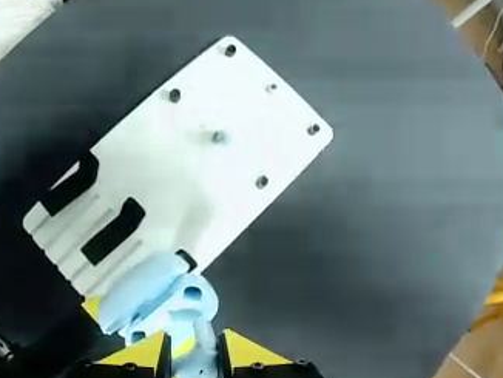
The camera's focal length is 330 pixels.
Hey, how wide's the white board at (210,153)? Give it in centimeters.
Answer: Around 15.9 centimeters
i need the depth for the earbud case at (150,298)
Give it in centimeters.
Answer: Around 14.3 centimeters
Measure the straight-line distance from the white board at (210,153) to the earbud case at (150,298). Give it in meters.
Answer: Around 0.196 meters
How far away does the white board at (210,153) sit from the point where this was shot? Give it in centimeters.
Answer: Around 31.0 centimeters
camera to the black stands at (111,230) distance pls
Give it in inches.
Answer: Around 10.9 inches
